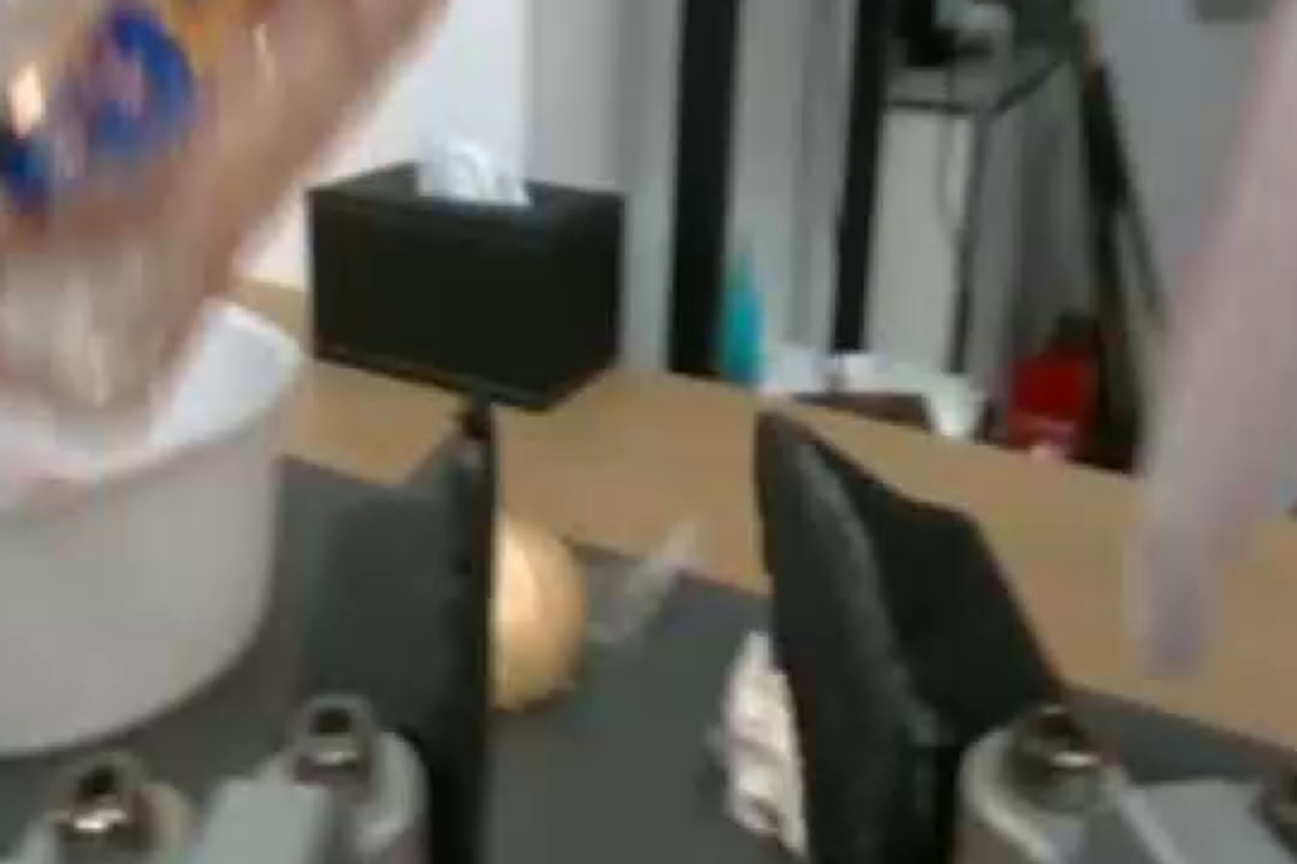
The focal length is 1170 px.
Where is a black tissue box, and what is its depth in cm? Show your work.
Pixel: (472, 295)
Endpoints: (312, 266), (618, 305)
Size in pixels = √((618 − 312)² + (305 − 266)²) = 308 px
Physical size ≈ 23.6 cm
Depth = focal length × physical size / size in pixels = 1170 × 23.6 / 308 = 89.6 cm
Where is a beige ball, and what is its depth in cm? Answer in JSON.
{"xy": [537, 582], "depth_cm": 49.0}
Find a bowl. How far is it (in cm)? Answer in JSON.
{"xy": [17, 582], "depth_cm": 42.6}
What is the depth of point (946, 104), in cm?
176.5
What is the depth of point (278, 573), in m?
0.594
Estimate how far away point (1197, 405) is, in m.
0.234
